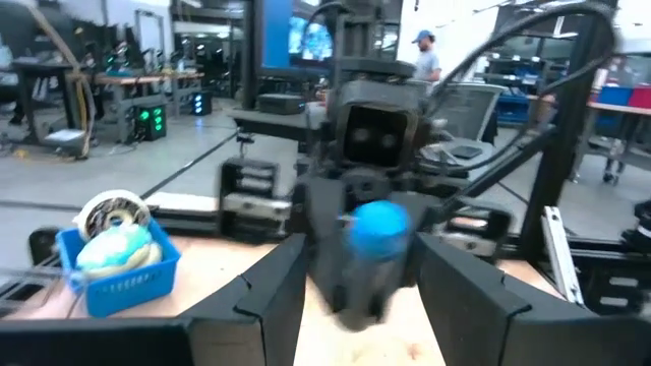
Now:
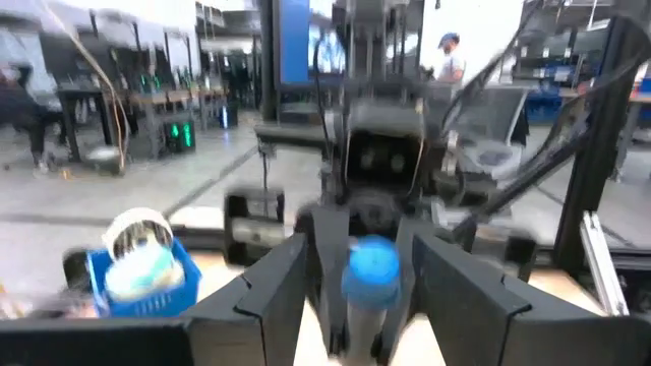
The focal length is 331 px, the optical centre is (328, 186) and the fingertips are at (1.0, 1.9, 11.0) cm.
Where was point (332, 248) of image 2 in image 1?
[327, 217]
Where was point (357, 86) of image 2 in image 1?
[351, 65]
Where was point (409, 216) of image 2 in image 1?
[397, 191]
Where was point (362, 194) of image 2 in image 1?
[355, 168]
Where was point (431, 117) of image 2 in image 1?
[421, 97]
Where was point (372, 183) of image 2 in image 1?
[363, 159]
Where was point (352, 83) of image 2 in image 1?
[347, 60]
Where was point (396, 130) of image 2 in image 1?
[390, 105]
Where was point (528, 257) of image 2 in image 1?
[499, 240]
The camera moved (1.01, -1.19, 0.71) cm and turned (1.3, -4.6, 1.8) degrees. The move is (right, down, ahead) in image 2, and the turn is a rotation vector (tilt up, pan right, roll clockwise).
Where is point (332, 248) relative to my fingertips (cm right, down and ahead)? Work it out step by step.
Same point in image 1: (327, 217)
Lens distortion: small
Corrected for the turn = (327, 217) rotated by (-1.3, 4.6, -1.8) degrees = (355, 224)
Disparity in y = 224 - 248 = -24 px
Pixels from centre = 224 - 186 = 38 px
Depth = (focal length × move down - pixels from centre × move ahead) / disparity = (331 × (-1.19) - 38 × 0.71) / (-24) = (-393.89 - 26.98) / (-24) = -420.87 / (-24) = 17.5 cm
Right of the camera = (x - centre x) × depth / focal length = (332 - 328) × 17.5 / 331 = 0.2 cm
Down from the camera = (y - centre y) × depth / focal length = (248 - 186) × 17.5 / 331 = 3.3 cm
From the fingertips = (right, down, depth) - fingertips = (0.2, 3.3, 17.5) - (1.0, 1.9, 11.0) = (-0.8, 1.4, 6.5) cm
Is that point where the fingertips would close? no
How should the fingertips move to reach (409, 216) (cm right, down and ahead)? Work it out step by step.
Same point in image 1: (397, 191)
Lens distortion: small
Corrected for the turn = (397, 191) rotated by (-1.3, 4.6, -1.8) degrees = (426, 196)
Disparity in y = 196 - 216 = -20 px
Pixels from centre = 196 - 186 = 10 px
Depth = (focal length × move down - pixels from centre × move ahead) / disparity = (331 × (-1.19) - 10 × 0.71) / (-20) = (-393.89 - 7.1) / (-20) = -400.99 / (-20) = 20.0 cm
Right of the camera = (x - centre x) × depth / focal length = (409 - 328) × 20.0 / 331 = 4.9 cm
Down from the camera = (y - centre y) × depth / focal length = (216 - 186) × 20.0 / 331 = 1.8 cm
From the fingertips = (right, down, depth) - fingertips = (4.9, 1.8, 20.0) - (1.0, 1.9, 11.0) = (3.9, -0.1, 9.0) cm
Is that point where the fingertips would close? no
